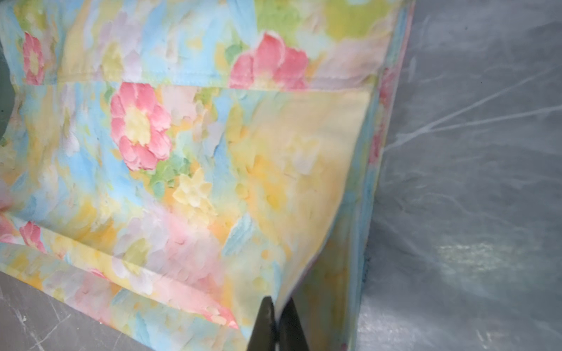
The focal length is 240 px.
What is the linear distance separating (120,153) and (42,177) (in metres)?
0.117

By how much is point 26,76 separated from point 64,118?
0.256 feet

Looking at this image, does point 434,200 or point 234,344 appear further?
point 234,344

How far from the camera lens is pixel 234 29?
0.357ft

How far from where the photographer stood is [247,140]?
11.7 cm

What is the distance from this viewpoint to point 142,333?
0.519 ft

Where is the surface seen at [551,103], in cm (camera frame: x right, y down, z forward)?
(10.8, -2.7, 9.6)

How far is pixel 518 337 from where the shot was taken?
0.328 ft

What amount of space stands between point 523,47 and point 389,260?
4.00 inches

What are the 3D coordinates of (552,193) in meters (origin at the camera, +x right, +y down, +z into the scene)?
(0.108, 0.007, 0.096)

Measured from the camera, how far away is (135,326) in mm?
161

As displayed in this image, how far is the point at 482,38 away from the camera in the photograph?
10.4cm

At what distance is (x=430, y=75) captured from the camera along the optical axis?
0.363 feet

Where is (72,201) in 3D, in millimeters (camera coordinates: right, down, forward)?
(-171, 20, 192)

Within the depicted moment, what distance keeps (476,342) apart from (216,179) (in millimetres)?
140

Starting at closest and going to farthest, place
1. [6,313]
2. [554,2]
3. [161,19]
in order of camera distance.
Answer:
[554,2], [161,19], [6,313]

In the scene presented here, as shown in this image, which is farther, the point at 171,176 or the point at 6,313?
the point at 6,313

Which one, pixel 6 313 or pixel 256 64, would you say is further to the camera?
pixel 6 313

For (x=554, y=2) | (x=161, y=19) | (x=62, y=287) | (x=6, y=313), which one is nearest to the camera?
(x=554, y=2)

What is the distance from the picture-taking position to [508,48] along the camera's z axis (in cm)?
10.0

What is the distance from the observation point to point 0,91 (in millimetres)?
268

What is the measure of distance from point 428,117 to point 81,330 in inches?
12.32

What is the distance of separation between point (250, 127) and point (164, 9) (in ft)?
0.256
